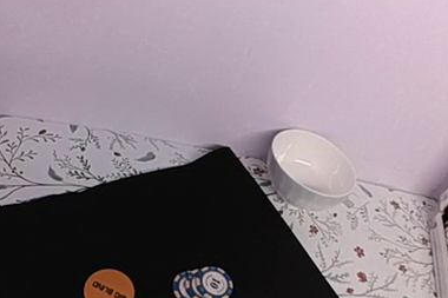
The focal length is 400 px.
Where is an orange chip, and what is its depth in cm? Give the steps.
Location: (109, 290)
Edges: (84, 290), (133, 290)
Span in pixels = 133 - 84 = 49 px
Real span ≈ 4.8 cm
Depth = focal length * real span / span in pixels = 400 * 4.8 / 49 = 39.2 cm
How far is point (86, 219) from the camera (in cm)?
41.7
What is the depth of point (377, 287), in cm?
46.8
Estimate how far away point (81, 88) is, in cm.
46.4
